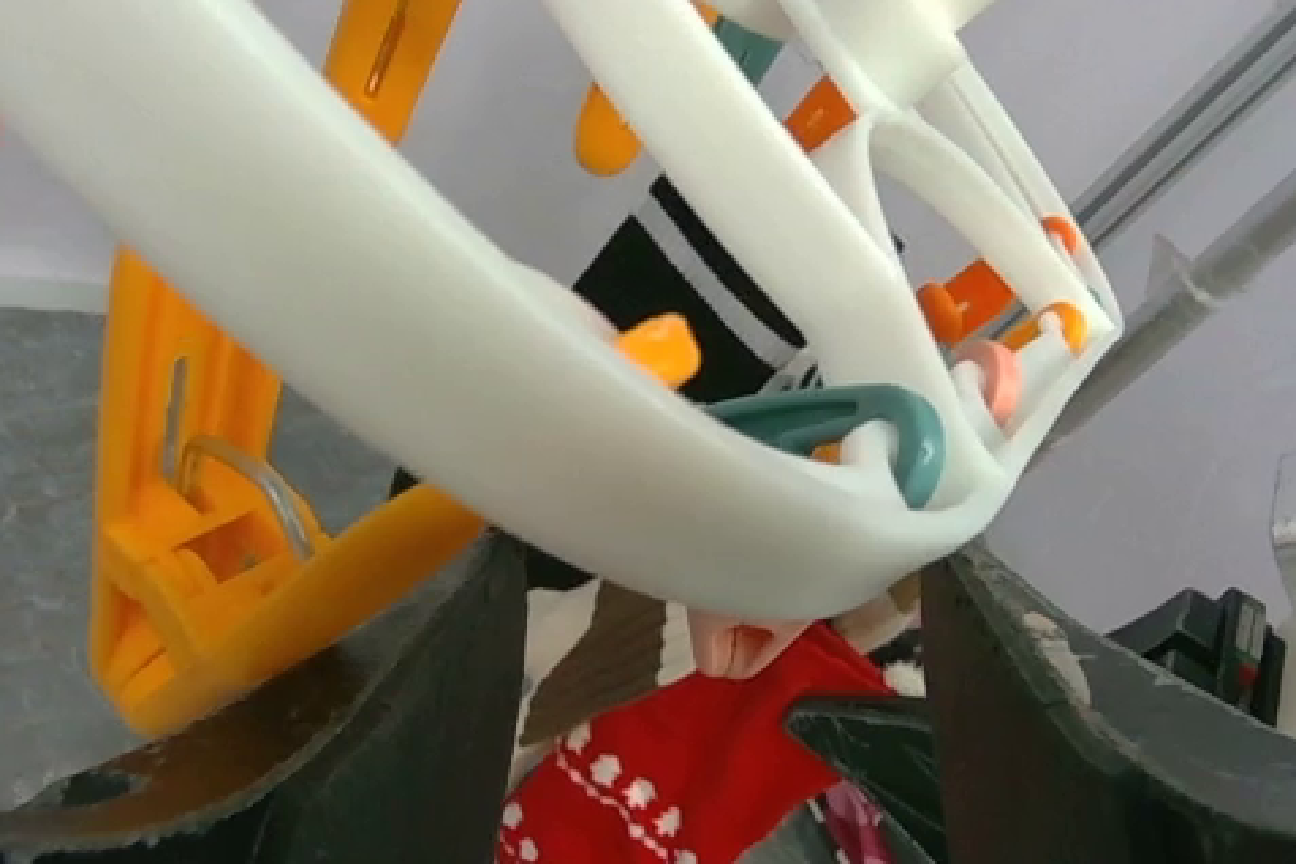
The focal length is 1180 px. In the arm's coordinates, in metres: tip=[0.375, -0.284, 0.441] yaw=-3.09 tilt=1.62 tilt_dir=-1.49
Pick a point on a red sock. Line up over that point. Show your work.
Red sock: at (680, 775)
Spot straight below the gripper: (721, 558)
Offset right in the image ≈ 0.104 m, ignoring height (the point only appears left of the landing spot because of the viewpoint)
Offset up in the image ≈ 0.080 m, ignoring height (the point only appears below the landing spot because of the viewpoint)
Image right, in the arm's axes = (cos(yaw), sin(yaw)) = (cos(-3.09), sin(-3.09)) = (-0.999, -0.052)
Image up, in the arm's axes = (-sin(yaw), cos(yaw)) = (0.052, -0.999)
Move = offset right × image right + offset up × image up = 0.104 × (-0.999, -0.052) + 0.080 × (0.052, -0.999) = (-0.100, -0.085) m
Target = tip + move = (0.375, -0.284) + (-0.100, -0.085) = (0.275, -0.369) m
Distance to move = √((-0.100)² + (-0.085)²) = 0.131 m
Lined up before moving (within 0.02 m)? 0.131 ≥ 0.02, so no
